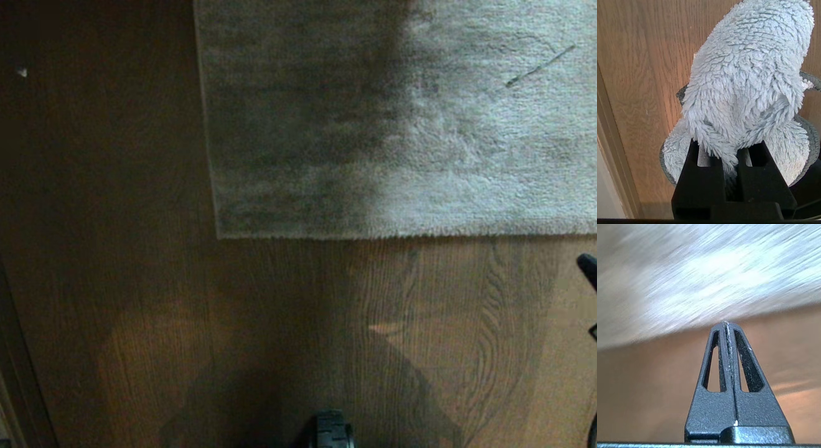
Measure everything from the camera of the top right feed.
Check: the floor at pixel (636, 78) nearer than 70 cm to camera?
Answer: Yep.
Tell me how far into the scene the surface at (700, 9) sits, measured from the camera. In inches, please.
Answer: Approximately 15.8 in.
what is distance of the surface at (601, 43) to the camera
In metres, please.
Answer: Approximately 0.422 m.
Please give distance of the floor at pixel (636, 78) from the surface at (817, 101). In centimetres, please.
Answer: Approximately 43.4 cm.
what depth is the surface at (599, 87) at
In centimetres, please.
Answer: Approximately 44.5 cm.
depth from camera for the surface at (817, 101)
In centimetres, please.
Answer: Approximately 49.8 cm.
